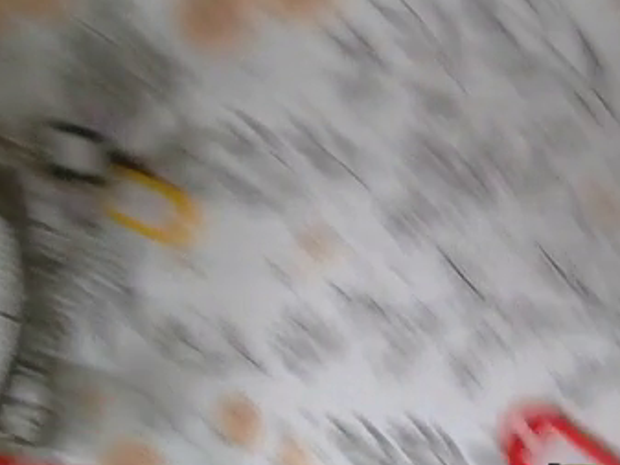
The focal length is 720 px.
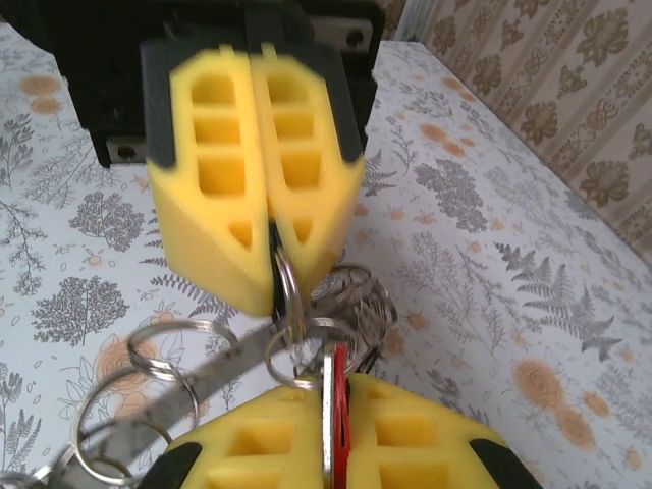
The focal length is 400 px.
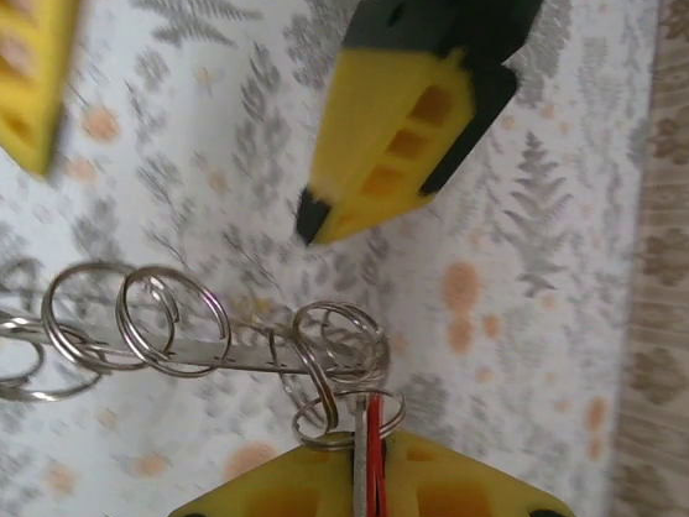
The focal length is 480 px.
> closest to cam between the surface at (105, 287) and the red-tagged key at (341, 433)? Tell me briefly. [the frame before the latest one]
Looks like the red-tagged key at (341, 433).
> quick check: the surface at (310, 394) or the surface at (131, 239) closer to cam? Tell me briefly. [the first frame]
the surface at (310, 394)
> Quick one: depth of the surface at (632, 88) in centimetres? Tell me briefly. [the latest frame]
52.7 cm or so.
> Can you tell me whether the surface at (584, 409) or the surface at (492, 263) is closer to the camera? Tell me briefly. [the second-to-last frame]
The surface at (584, 409), by the look of it.
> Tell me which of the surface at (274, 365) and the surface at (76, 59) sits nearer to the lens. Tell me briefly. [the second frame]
Looks like the surface at (76, 59).
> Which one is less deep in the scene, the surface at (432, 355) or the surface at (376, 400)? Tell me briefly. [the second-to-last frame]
It looks like the surface at (376, 400) is nearer.
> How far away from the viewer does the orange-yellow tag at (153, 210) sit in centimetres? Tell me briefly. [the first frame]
The depth is 29.6 cm.
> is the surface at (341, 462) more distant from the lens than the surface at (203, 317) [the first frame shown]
no
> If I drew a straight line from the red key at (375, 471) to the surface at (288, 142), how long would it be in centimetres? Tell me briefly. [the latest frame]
Somewhere around 28.0 cm.
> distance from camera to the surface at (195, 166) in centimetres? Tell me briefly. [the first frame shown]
28.7 cm.
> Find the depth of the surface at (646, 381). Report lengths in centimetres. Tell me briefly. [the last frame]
Around 56.0 cm.
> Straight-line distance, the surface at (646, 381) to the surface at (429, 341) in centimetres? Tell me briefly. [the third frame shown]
roughly 34.3 cm
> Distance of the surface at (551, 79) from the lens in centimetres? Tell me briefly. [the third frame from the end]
Maybe 21.4 cm.
